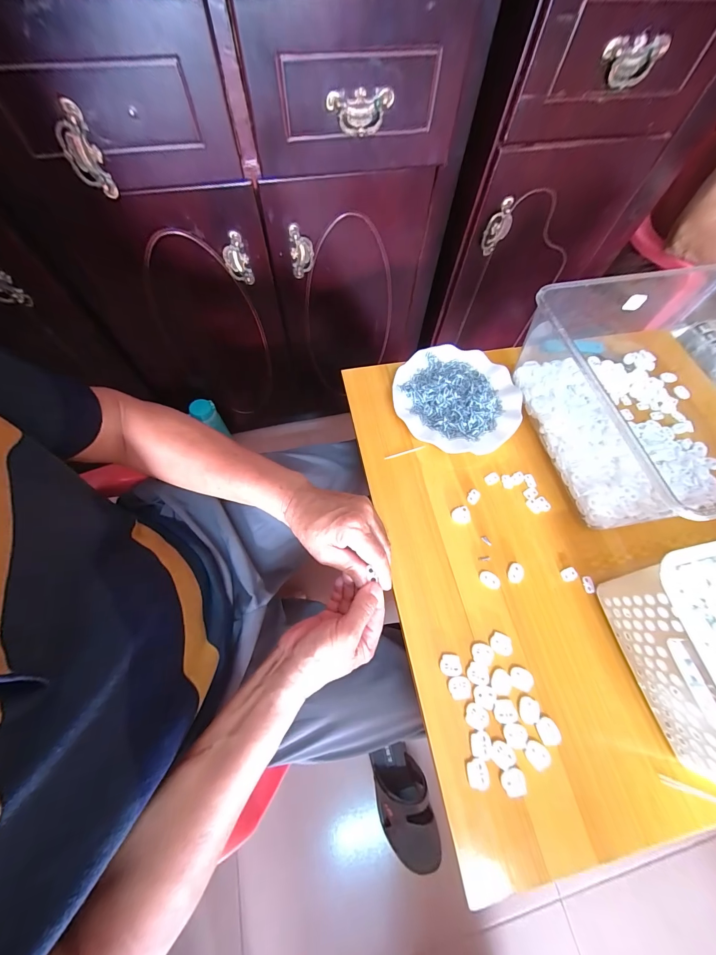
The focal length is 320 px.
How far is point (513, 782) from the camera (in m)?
0.302
